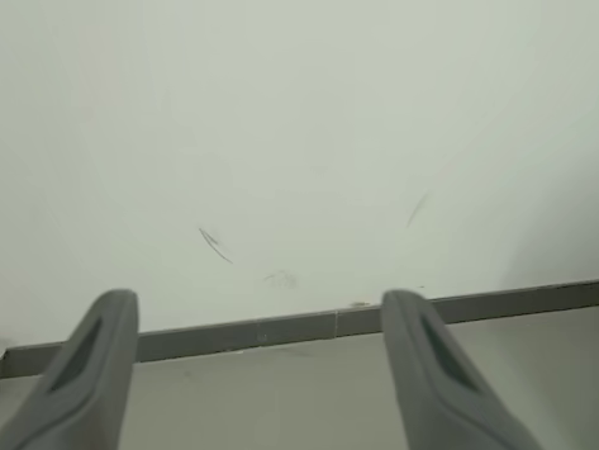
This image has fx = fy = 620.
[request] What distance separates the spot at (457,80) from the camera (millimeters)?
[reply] 728 millimeters
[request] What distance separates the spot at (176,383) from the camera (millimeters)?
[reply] 812 millimeters
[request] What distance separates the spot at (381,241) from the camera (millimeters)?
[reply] 829 millimeters
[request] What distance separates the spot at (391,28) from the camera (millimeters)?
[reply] 685 millimeters
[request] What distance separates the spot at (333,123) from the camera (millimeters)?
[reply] 731 millimeters
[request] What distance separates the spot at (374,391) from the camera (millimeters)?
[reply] 792 millimeters
